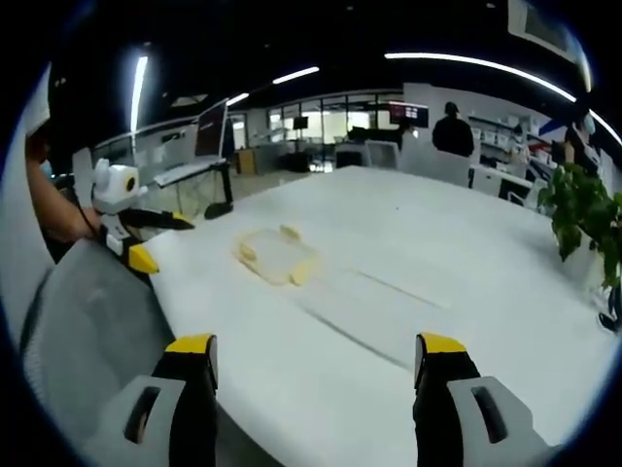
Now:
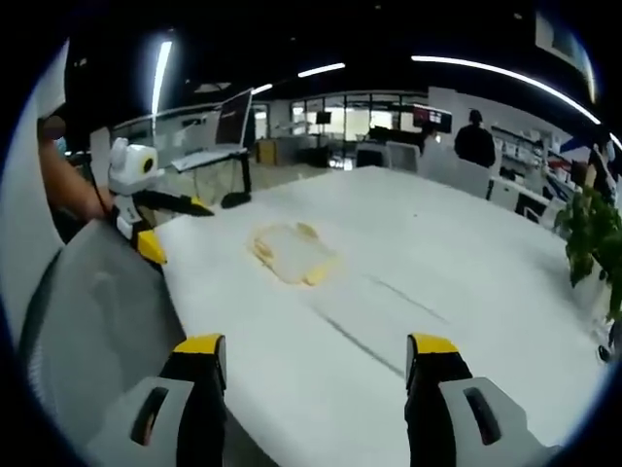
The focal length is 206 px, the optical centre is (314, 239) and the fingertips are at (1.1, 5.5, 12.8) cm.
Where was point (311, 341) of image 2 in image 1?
[302, 339]
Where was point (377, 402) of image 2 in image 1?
[377, 395]
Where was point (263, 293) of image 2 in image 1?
[251, 296]
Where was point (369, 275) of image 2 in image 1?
[355, 270]
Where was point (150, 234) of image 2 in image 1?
[140, 248]
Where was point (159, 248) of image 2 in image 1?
[151, 259]
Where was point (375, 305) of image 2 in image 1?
[364, 298]
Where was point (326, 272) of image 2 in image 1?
[311, 270]
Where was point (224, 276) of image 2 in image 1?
[211, 283]
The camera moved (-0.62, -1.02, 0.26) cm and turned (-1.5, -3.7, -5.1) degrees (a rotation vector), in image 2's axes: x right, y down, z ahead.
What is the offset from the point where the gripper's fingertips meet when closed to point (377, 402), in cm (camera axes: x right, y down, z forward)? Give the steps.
Match in image 1: (377, 395)
Lens distortion: too large to triangulate
Depth by eye ≈ 14.9 cm
Right of the camera ≈ 6.2 cm
Down from the camera ≈ 16.1 cm
Offset = (right, down, depth) - fingertips = (6.2, 16.1, 14.9) - (1.1, 5.5, 12.8) = (5.1, 10.6, 2.1) cm
Would the fingertips close on that exact spot? no
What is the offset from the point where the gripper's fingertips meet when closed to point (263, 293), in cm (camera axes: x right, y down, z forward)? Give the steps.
Match in image 1: (251, 296)
Lens distortion: small
With the camera's turn undone = (251, 296) rotated by (1.5, 3.7, 5.1) degrees = (261, 284)
Disparity in y = 284 - 293 = -9 px, too small to triangulate
Depth by eye ≈ 28.7 cm
Right of the camera ≈ -7.4 cm
Down from the camera ≈ 7.9 cm
Offset = (right, down, depth) - fingertips = (-7.4, 7.9, 28.7) - (1.1, 5.5, 12.8) = (-8.5, 2.4, 15.9) cm
Would the fingertips close on that exact spot? no
